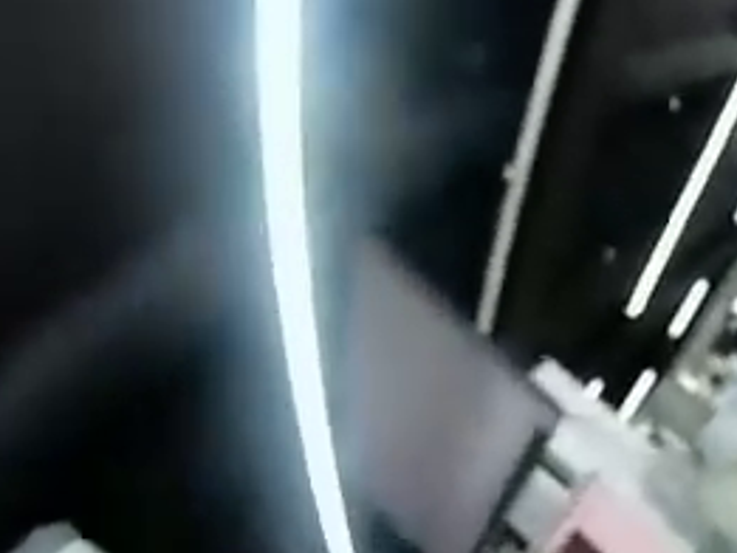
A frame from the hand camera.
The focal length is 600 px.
Between the point at column 382, row 213 and the point at column 447, row 21, the greater distance from the camera belongs to the point at column 382, row 213.
Between the point at column 292, row 229 and the point at column 447, row 159, the greater distance from the camera belongs to the point at column 447, row 159.
From where the picture was taken, the point at column 458, row 77 is about 9.3 feet away.
The z-distance from the camera to the point at column 151, row 509 is 9.1 feet.
